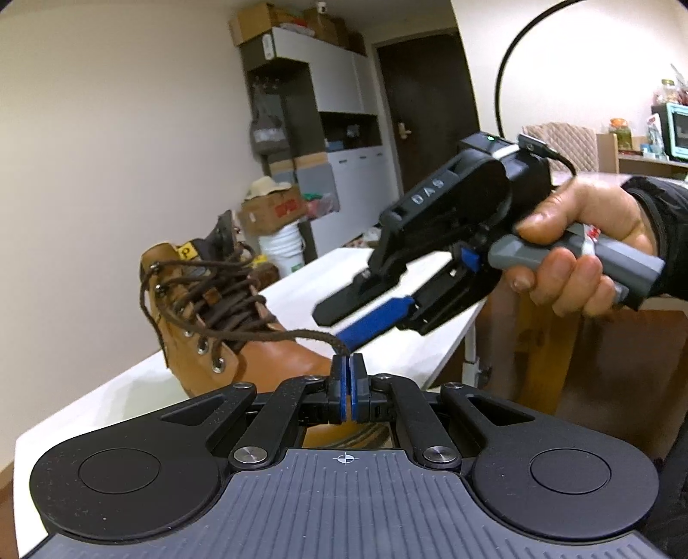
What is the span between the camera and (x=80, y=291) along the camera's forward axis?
1349mm

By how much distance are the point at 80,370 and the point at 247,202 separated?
1615mm

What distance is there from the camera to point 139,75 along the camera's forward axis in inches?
54.49

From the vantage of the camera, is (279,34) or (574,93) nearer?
(574,93)

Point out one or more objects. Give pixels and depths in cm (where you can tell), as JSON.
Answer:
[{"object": "tan leather boot", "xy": [275, 361]}, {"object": "tall cabinet", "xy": [340, 99], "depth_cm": 255.2}, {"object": "white table", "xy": [108, 396], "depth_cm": 33.3}, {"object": "dark door", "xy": [426, 112], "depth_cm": 299.7}, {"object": "white bucket", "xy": [284, 250], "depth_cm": 224.6}]

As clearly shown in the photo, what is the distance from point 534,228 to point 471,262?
0.160ft

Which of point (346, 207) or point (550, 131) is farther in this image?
point (346, 207)

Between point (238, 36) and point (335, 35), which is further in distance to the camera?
point (335, 35)

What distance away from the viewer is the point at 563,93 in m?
1.286

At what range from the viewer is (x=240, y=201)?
2285 mm

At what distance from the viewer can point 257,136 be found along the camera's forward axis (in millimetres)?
2244

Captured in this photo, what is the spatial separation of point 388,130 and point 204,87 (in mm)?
2054

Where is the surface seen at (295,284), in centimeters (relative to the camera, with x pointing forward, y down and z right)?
(58.9, 0.2, -9.0)

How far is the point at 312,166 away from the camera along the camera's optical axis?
248.0cm

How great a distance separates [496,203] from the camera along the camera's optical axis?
0.180 metres

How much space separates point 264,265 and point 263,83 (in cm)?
150.5

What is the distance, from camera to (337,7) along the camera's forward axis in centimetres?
213.7

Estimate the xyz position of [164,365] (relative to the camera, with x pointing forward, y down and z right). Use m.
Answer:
(0.395, 0.115, -0.253)
